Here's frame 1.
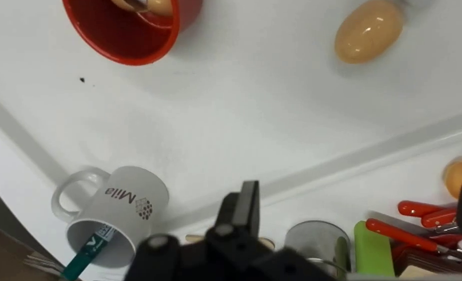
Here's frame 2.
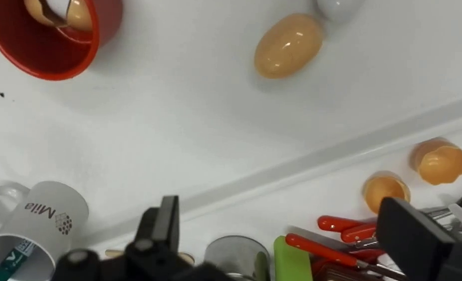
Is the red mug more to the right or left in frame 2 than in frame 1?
left

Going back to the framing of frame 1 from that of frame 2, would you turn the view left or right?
left

